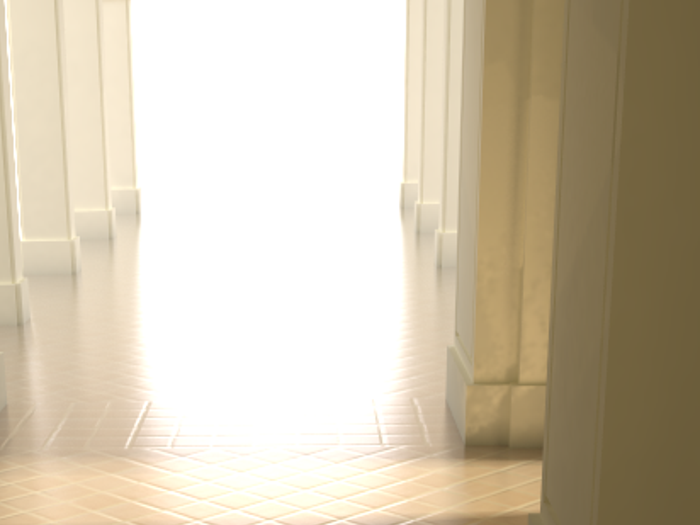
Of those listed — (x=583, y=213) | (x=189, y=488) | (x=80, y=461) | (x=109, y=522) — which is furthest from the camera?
(x=80, y=461)

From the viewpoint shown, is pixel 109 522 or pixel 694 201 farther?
pixel 109 522

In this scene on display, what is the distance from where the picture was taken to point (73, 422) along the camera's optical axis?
1114cm

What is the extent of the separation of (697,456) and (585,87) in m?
1.60

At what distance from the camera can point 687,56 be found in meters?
5.67

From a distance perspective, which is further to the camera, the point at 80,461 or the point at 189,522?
the point at 80,461

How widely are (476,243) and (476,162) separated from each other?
54cm

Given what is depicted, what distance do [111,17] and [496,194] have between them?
17.4 meters

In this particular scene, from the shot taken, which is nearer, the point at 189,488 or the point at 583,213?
the point at 583,213

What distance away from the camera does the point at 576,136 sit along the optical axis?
6.62 metres

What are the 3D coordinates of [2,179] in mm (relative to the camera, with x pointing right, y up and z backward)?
(-3524, 845, -15304)

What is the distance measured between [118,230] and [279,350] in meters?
10.8

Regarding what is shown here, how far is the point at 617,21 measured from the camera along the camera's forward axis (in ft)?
19.2

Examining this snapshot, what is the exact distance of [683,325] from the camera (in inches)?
228

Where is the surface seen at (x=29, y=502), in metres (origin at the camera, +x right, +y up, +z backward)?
(-1.98, -1.46, -9.02)

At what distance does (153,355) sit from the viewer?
45.0 feet

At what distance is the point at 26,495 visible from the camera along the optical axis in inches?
361

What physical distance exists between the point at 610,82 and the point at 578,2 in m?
0.85

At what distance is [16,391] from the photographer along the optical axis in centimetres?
1223

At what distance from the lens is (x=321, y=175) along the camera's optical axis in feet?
113

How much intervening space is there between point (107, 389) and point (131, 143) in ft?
49.0

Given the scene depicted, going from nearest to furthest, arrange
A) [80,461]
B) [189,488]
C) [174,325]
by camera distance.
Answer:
[189,488] → [80,461] → [174,325]

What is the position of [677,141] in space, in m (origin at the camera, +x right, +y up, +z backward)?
(1.17, 0.41, -5.71)
